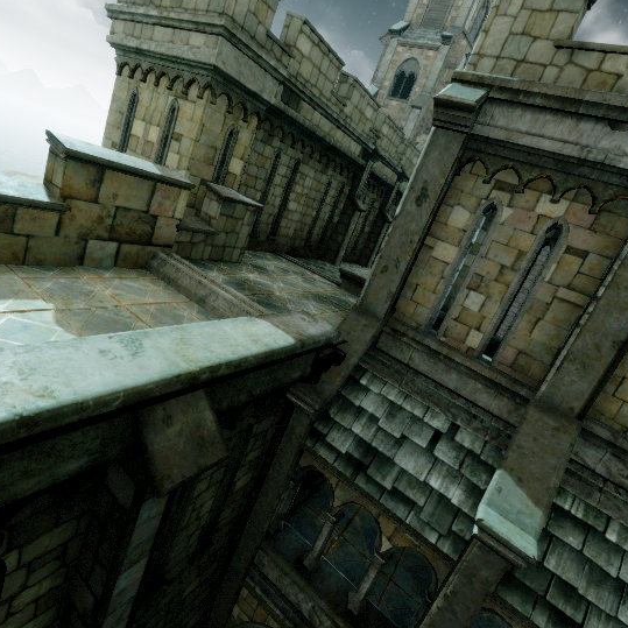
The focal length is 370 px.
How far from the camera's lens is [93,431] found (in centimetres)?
292

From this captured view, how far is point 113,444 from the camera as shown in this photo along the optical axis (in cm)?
316

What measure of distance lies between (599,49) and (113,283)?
25.8 feet

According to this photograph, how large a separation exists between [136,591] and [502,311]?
6214 millimetres

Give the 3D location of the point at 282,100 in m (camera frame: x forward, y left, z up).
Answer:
(9.12, 0.80, 5.40)

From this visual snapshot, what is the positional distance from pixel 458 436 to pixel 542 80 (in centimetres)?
561

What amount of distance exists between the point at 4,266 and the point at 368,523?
9741mm

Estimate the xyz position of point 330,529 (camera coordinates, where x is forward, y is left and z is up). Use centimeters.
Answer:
(691, -28, -384)

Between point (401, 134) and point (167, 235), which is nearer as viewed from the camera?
point (167, 235)

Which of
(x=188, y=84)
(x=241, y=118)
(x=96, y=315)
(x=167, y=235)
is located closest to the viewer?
(x=96, y=315)

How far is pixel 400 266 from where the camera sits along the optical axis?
21.9ft

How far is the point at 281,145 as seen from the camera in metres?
10.2

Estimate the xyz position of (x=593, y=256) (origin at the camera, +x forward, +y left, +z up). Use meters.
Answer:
(5.54, -4.08, 0.85)

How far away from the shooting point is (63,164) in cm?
516

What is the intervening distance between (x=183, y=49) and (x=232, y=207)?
3.47 metres

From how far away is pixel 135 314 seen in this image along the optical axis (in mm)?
5240

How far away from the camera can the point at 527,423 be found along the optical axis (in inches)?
223

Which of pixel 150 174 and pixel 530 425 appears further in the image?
pixel 150 174

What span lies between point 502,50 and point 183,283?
6399 mm

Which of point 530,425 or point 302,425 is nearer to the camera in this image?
point 530,425

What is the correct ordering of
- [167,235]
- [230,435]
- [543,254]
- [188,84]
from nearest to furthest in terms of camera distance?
[230,435] → [167,235] → [188,84] → [543,254]

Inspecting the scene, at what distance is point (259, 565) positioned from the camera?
7539 millimetres

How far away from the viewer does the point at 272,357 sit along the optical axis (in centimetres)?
445
